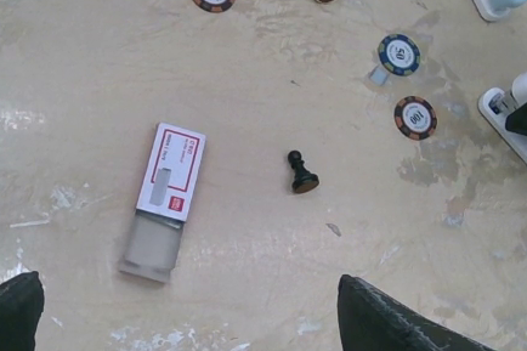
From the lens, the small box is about 0.382m away.
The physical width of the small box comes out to 0.036m.
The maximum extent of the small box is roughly 0.111m.
